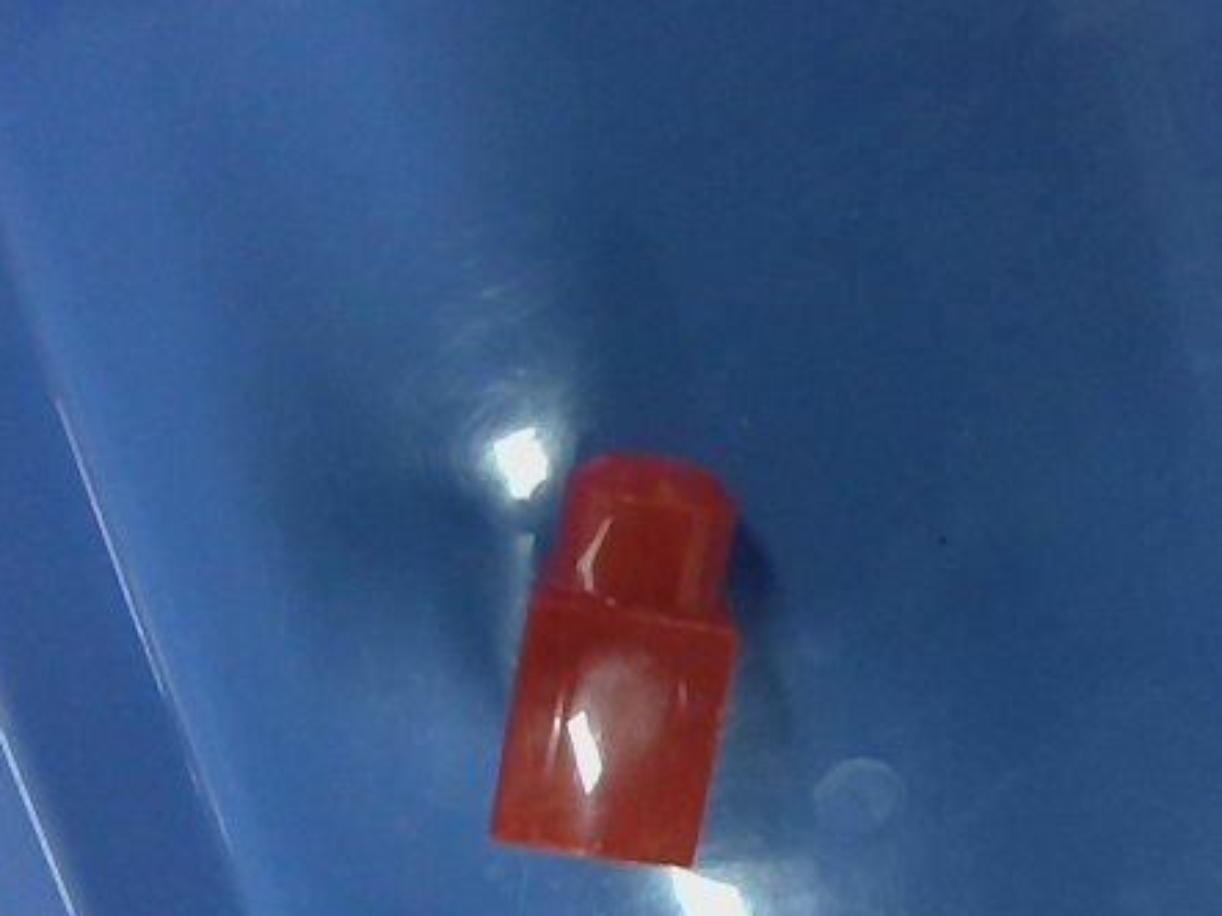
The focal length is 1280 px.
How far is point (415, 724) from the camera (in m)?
0.218
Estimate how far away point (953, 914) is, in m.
0.229
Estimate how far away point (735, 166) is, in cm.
20.2
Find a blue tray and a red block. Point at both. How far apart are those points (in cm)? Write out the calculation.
Blue tray: pixel (1071, 233), depth ≈ 20.7 cm
Red block: pixel (630, 635), depth ≈ 18.6 cm
Difference across the image ≈ 9.5 cm
Depth difference = 20.7 − 18.6 = 2.1 cm
Total distance = √(difference across the image² + depth difference²) = √(9.5² + 2.1²) = 9.7 cm
